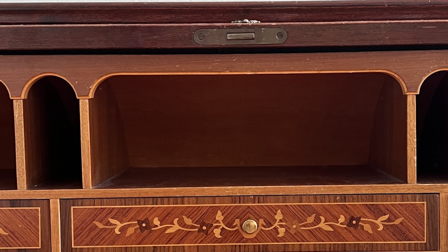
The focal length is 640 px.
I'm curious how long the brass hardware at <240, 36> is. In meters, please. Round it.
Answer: 0.07 m
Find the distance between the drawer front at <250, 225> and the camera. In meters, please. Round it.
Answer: 0.49 m
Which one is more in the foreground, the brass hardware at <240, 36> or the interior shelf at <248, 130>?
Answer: The brass hardware
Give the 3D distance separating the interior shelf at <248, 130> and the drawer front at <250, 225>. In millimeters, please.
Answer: 171 mm
